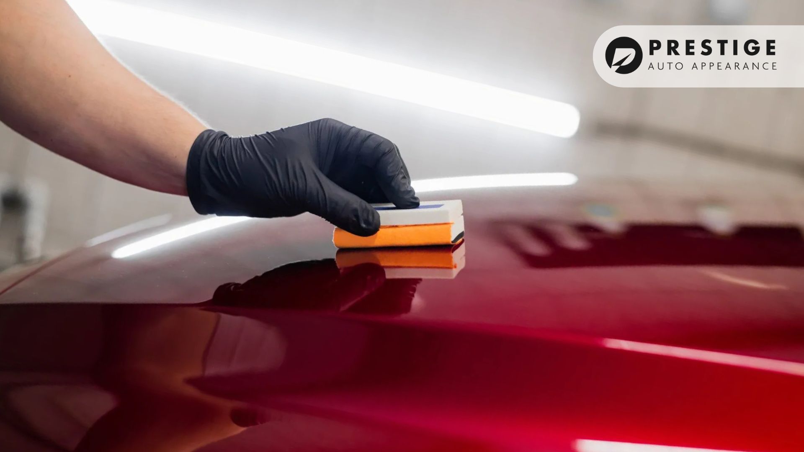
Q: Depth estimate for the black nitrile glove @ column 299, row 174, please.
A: 19.7 inches
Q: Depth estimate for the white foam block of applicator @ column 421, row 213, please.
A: 18.1 inches
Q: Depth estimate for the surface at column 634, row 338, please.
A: 12.2 inches
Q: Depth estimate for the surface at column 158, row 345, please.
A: 13.8 inches
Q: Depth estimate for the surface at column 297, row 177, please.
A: 19.6 inches
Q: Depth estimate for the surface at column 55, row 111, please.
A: 19.6 inches
